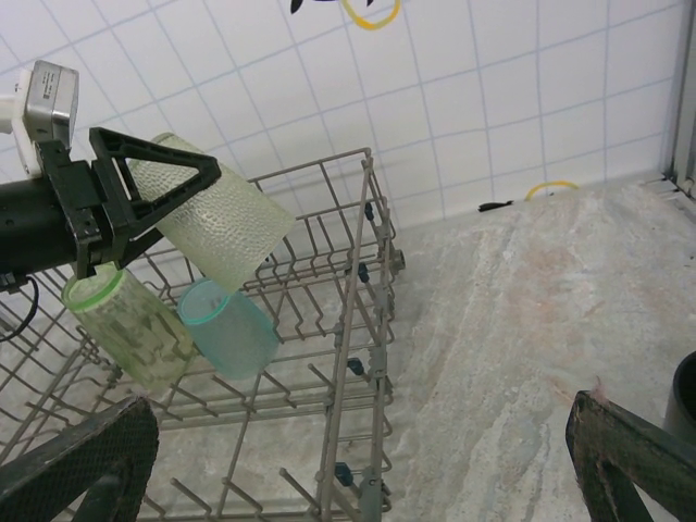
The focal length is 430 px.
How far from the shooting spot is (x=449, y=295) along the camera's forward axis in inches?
19.64

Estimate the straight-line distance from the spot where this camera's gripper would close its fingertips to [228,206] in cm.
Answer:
23.9

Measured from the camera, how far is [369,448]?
0.38m

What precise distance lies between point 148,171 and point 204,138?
0.33 m

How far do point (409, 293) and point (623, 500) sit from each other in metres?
0.45

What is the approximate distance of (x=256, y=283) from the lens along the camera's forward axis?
2.117ft

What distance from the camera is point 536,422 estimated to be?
0.35m

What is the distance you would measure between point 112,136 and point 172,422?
354 millimetres

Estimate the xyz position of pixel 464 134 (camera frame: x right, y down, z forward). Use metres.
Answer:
(0.151, -0.170, 0.568)

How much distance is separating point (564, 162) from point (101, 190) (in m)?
0.56

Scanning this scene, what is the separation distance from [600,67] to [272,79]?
1.319ft

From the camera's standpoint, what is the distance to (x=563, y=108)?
0.54 m

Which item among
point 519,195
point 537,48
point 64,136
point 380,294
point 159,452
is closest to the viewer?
point 64,136

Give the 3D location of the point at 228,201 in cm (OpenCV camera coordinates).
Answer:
(-8.8, -4.3, 30.4)

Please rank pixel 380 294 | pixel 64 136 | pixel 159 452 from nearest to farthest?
pixel 64 136 → pixel 380 294 → pixel 159 452

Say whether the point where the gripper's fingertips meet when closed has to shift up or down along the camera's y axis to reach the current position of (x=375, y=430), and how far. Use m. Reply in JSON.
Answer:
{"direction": "down", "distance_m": 0.088}

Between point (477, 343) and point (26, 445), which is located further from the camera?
point (26, 445)

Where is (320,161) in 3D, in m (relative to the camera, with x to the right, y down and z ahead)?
(-0.038, -0.118, 0.503)

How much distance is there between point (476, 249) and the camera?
545 mm

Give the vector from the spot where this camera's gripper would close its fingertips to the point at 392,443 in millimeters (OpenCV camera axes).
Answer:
(34, 128, 286)

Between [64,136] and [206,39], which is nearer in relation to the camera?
[64,136]

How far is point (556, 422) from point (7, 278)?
1.320 feet

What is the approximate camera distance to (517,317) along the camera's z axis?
44.3cm

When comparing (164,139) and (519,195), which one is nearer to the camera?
(164,139)

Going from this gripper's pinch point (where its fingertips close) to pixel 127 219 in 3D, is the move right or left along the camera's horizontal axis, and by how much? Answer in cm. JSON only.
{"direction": "left", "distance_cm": 13.2}

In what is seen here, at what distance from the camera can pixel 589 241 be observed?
49.0 cm

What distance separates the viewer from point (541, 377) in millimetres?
382
